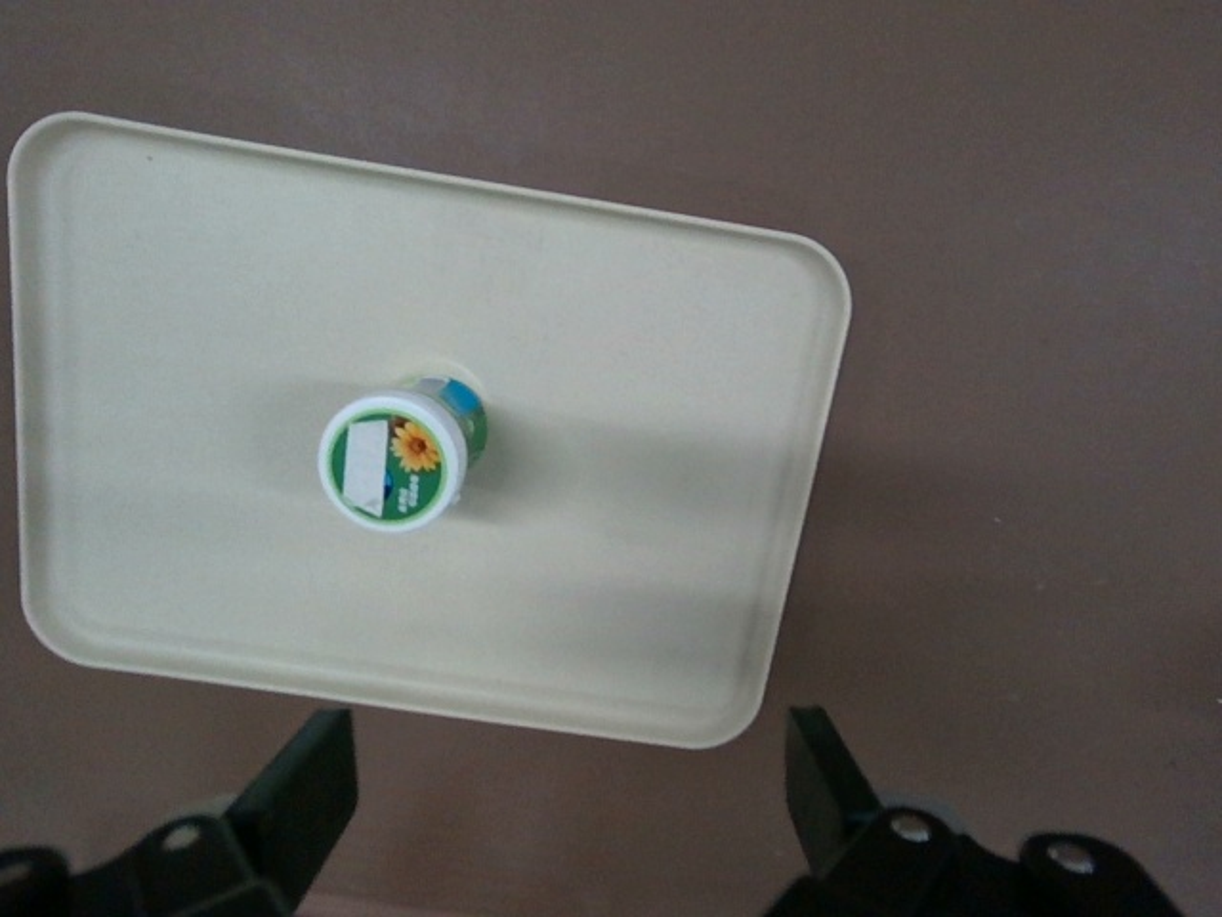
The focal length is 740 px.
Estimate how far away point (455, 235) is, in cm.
34.0
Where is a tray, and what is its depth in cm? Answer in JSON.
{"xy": [631, 344], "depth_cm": 35.3}
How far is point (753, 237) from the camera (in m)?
0.342
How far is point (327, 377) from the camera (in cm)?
35.4
